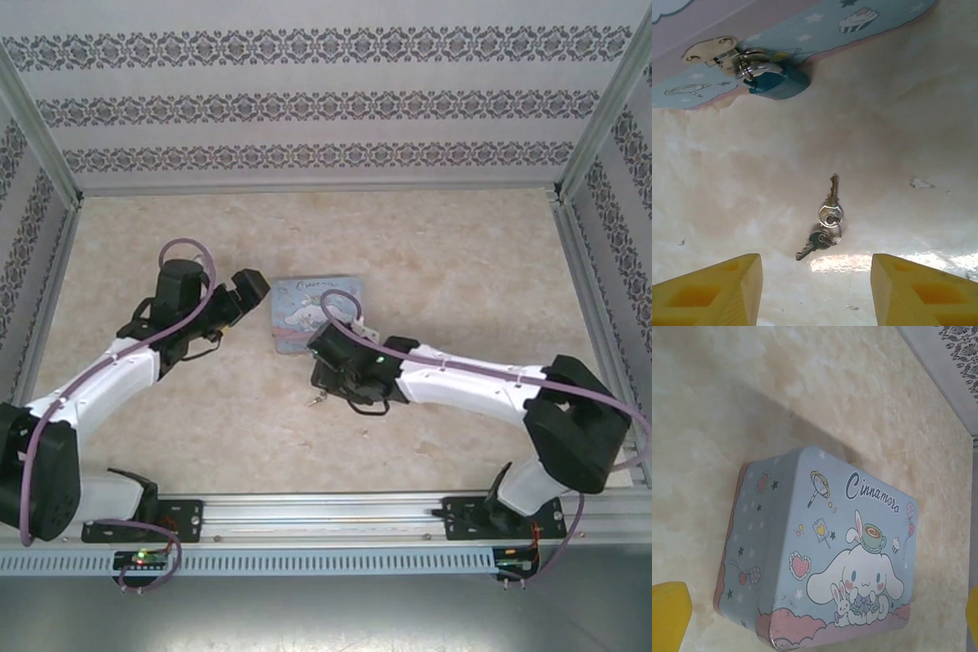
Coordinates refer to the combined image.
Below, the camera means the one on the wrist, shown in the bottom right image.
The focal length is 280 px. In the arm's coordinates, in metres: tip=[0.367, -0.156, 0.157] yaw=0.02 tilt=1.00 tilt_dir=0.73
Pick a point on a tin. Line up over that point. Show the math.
Tin: at (824, 536)
Where the gripper would land: (667, 562)
Error right in the image: about 0.070 m
Error up in the image: about 0.019 m
Image right, in the arm's axes = (cos(yaw), sin(yaw)) = (cos(0.02), sin(0.02)) = (1.000, 0.020)
Image up, in the arm's axes = (-sin(yaw), cos(yaw)) = (-0.020, 1.000)
Move = error right * image right + error up * image up = 0.070 * (1.000, 0.020) + 0.019 * (-0.020, 1.000) = (0.070, 0.020) m
Goal = tip + move = (0.367, -0.156) + (0.070, 0.020) = (0.437, -0.136) m
Length of the move = sqrt(0.070^2 + 0.020^2) = 0.073 m
Already lined up (within 0.02 m)? 0.073 >= 0.02, so no
